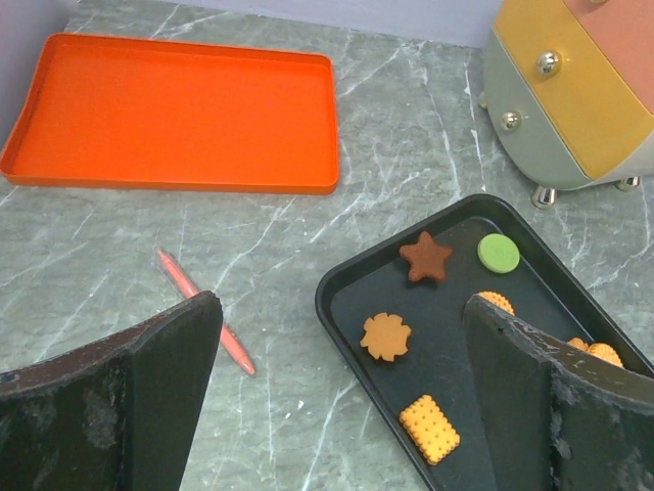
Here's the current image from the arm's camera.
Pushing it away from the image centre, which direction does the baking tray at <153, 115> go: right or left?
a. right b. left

b

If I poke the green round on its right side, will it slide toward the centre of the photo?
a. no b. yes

b

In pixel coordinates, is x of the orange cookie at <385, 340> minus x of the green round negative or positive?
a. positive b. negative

b

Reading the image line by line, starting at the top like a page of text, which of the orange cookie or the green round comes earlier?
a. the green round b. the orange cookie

a

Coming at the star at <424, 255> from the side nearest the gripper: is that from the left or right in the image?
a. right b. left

b

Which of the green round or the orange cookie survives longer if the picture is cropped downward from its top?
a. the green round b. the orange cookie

b

